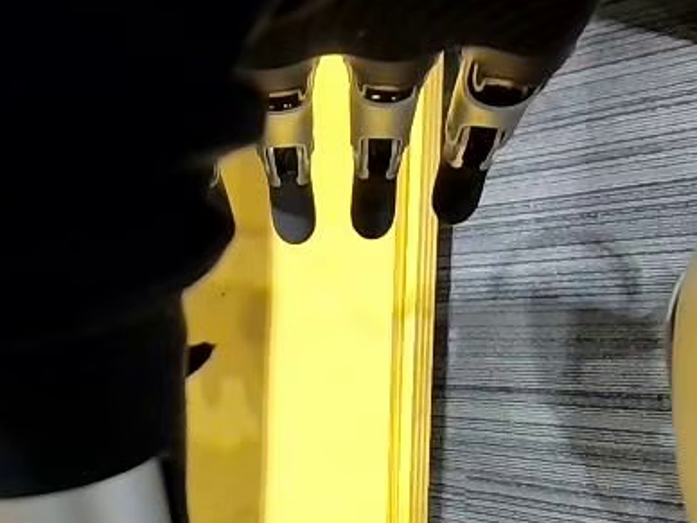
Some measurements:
* **camera range to the point at <277, 203> (centimeters):** 16.1
* **camera range to the point at <360, 13> (centimeters):** 6.8
* **camera range to the point at <302, 67> (centimeters):** 9.9
* **camera range to the point at <478, 112> (centimeters):** 12.3
